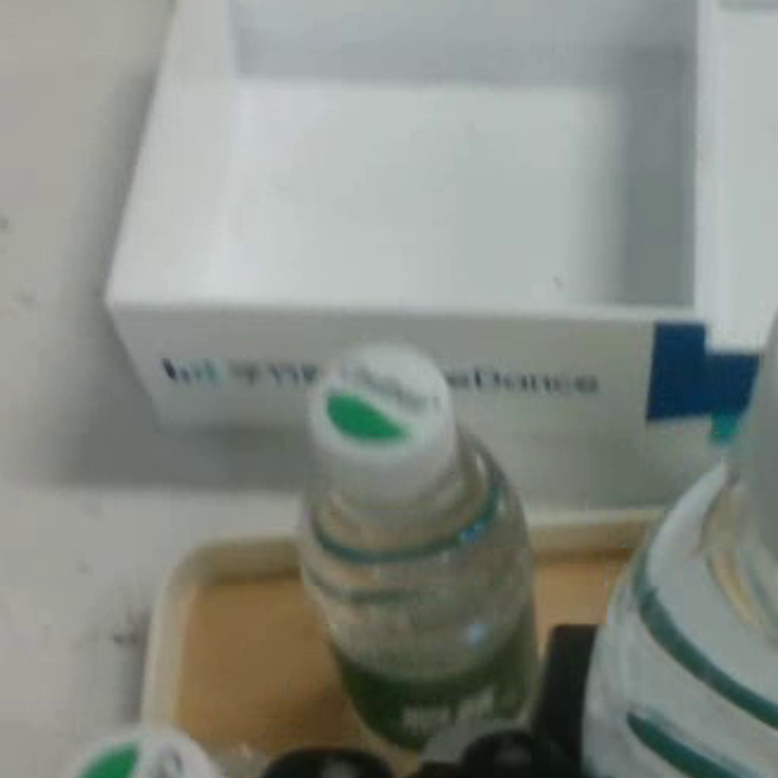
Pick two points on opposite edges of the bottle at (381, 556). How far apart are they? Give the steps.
Real size ≈ 5.7 cm
Endpoints: (306, 584), (520, 505)
Apparent size = √((520 - 306)² + (584 - 505)²) = 228 px
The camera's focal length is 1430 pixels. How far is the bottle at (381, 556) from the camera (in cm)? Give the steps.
Depth = focal length × real size / apparent size = 1430 × 5.7 / 228 = 35.8 cm
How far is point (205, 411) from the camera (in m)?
0.53
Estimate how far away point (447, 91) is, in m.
0.61
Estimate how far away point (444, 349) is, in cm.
48.3
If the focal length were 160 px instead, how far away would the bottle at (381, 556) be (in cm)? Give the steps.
Depth = focal length × real size / apparent size = 160 × 5.7 / 228 = 4.0 cm
